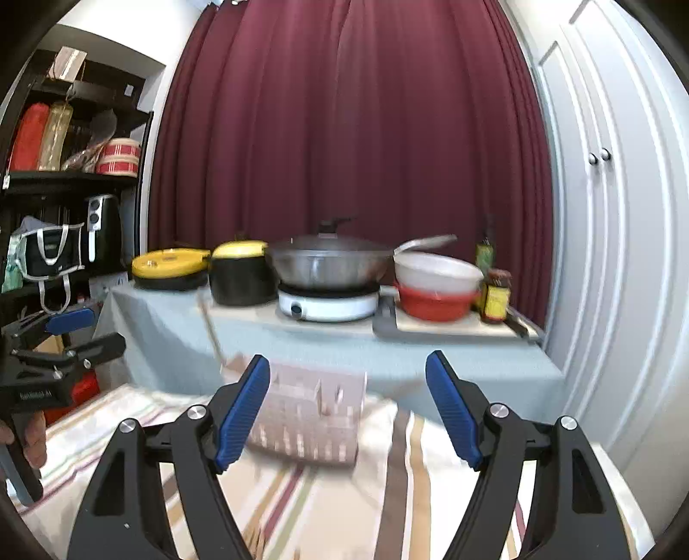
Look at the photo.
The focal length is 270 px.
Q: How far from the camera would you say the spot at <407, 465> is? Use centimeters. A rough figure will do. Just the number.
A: 32
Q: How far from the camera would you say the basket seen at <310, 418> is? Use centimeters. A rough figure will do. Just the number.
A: 29
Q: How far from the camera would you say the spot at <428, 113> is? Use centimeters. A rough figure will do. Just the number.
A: 80
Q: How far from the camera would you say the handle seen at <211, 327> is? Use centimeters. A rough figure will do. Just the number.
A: 59
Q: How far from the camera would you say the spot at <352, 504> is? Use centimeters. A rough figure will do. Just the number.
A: 25
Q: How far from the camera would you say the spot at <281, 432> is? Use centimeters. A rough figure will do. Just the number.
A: 30
